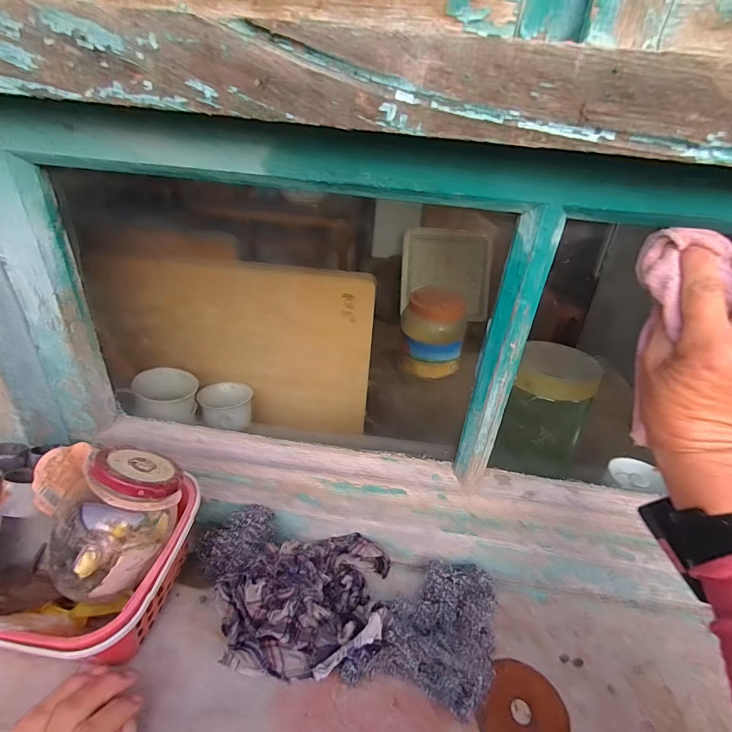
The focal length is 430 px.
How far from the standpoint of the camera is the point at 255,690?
1.089 feet

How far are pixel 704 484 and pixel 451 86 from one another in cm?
27.8

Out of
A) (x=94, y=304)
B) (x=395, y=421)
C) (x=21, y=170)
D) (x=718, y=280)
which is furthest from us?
(x=395, y=421)

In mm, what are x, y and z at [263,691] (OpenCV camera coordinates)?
(-80, 252, 331)

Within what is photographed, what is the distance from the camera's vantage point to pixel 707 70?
0.688 ft

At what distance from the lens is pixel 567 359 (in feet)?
1.517

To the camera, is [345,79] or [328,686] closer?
[345,79]

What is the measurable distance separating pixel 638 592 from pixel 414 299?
0.629 m

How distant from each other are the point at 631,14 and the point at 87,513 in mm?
462

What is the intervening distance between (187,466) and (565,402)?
40.7cm

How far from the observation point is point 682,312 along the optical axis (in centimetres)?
27.7

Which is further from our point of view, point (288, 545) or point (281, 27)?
point (288, 545)

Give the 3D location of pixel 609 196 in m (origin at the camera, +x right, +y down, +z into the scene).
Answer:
(0.157, -0.110, 0.277)

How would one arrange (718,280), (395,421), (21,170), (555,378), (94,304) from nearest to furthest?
(718,280), (21,170), (555,378), (94,304), (395,421)

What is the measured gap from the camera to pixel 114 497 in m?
0.316

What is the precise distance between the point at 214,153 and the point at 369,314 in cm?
28.3

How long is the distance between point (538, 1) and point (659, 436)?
278 millimetres

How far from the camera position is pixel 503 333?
1.113 feet

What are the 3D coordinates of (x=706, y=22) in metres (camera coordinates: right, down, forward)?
(0.180, -0.182, 0.227)

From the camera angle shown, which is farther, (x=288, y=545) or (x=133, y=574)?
(x=288, y=545)

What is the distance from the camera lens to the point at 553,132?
0.230 m

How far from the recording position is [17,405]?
403 mm

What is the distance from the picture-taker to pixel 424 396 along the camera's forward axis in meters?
1.007
